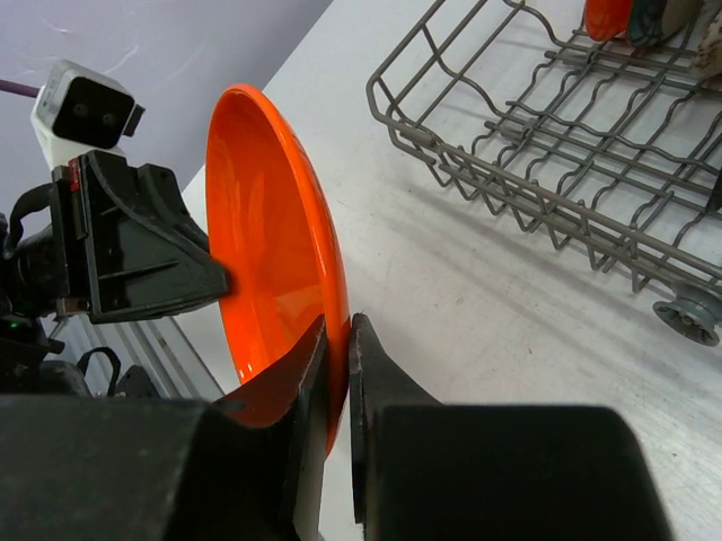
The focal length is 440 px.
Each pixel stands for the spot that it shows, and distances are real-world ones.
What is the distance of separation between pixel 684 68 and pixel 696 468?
0.918 feet

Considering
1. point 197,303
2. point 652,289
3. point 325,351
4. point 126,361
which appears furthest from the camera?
point 126,361

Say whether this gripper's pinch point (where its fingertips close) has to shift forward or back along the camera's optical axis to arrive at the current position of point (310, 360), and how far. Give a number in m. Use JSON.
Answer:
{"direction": "back", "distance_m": 0.049}

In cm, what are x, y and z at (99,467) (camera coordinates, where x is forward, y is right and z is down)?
(3.1, -1.9, 1.4)

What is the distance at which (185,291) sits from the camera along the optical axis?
0.238 metres

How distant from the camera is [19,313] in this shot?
31.0 centimetres

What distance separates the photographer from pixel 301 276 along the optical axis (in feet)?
0.651

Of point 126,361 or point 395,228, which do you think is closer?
point 395,228

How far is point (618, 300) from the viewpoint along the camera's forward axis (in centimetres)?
29.1

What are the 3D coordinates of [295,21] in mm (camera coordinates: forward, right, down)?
(670, -101, -390)

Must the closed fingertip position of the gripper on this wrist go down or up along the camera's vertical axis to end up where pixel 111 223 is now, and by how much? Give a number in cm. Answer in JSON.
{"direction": "up", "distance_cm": 4.7}

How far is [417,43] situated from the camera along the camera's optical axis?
503 millimetres

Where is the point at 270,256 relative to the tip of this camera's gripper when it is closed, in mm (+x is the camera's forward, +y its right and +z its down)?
(69, -39, -27)

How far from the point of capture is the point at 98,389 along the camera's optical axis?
545 mm

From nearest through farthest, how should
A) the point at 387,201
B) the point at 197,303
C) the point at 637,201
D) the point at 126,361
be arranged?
the point at 197,303
the point at 637,201
the point at 387,201
the point at 126,361

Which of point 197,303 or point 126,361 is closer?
point 197,303

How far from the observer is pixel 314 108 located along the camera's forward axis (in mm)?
554

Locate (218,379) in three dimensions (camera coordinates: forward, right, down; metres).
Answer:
(0.448, -0.145, 0.104)

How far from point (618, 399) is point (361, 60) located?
46.8 cm

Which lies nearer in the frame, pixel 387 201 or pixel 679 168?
pixel 679 168

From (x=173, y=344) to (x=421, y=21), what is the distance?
1.384 feet

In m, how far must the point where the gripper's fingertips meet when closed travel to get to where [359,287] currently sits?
0.255

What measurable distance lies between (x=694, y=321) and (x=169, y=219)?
289 millimetres

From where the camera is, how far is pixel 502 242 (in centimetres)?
35.0

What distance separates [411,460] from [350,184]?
1.469ft

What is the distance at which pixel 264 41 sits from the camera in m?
0.656

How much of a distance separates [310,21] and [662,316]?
0.668 metres
